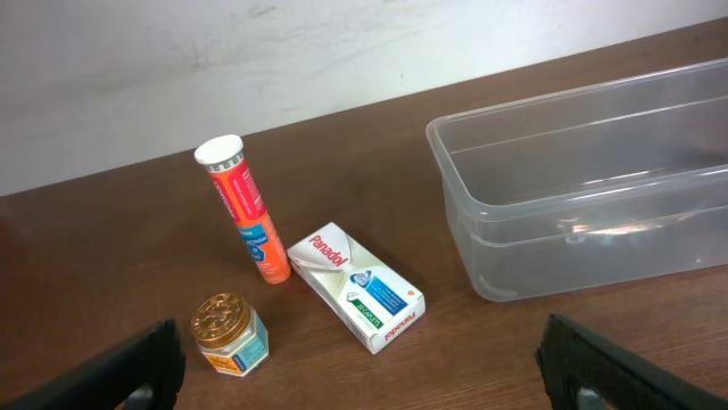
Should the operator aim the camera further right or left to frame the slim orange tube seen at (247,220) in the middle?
left

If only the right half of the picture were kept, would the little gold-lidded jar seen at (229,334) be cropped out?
yes

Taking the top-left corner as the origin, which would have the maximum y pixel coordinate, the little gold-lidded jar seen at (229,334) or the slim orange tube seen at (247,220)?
the little gold-lidded jar

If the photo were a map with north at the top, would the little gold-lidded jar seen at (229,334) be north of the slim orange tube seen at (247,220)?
no

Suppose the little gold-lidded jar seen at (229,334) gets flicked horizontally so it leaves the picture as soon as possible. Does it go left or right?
left

